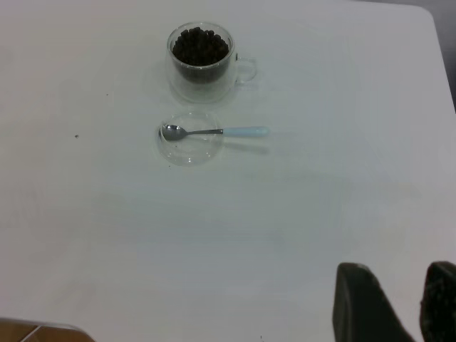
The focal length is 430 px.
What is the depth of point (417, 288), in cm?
47.3
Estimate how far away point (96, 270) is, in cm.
47.9
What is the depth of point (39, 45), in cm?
65.4
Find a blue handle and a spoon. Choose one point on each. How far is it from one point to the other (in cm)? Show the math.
Blue handle: at (236, 131), depth ≈ 58.0 cm
Spoon: at (173, 133), depth ≈ 57.5 cm
Gap in the image plane ≈ 8.4 cm
Depth gap = 58.0 - 57.5 = 0.5 cm
Total distance = √(gap in the image plane² + depth gap²) = √(8.4² + 0.5²) = 8.4 cm
